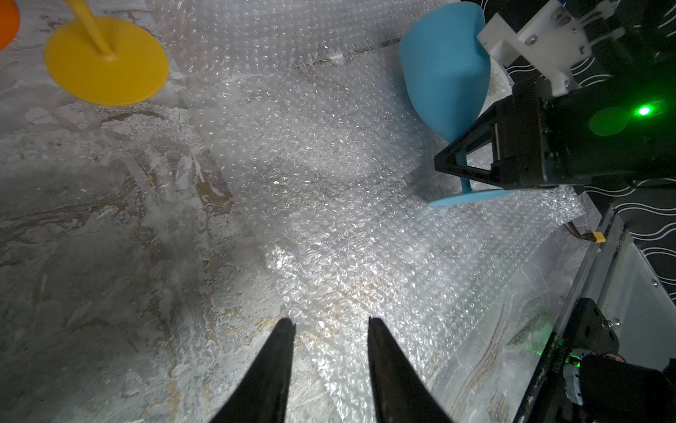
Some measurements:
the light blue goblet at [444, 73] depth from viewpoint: 22.5 centimeters
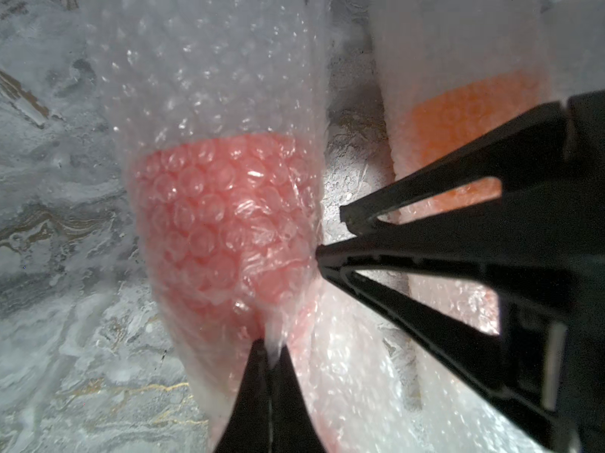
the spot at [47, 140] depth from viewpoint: 14.1 centimeters
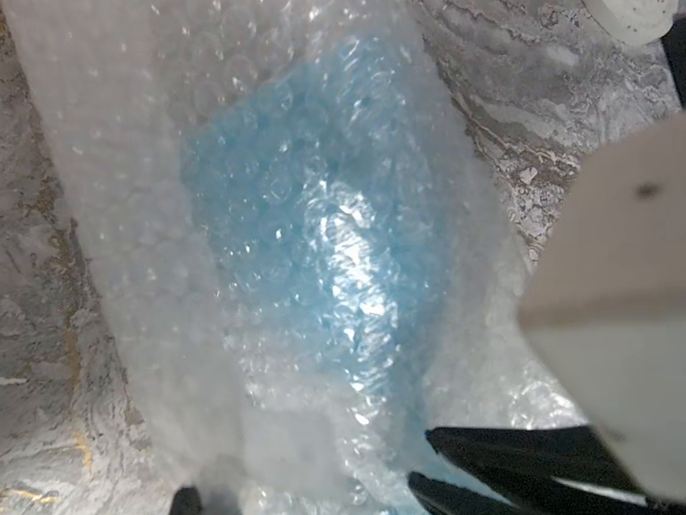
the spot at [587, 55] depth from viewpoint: 38.4 centimeters
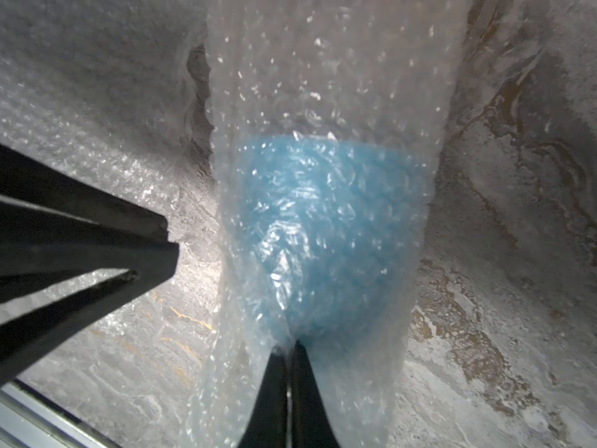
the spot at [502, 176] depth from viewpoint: 15.9 centimeters
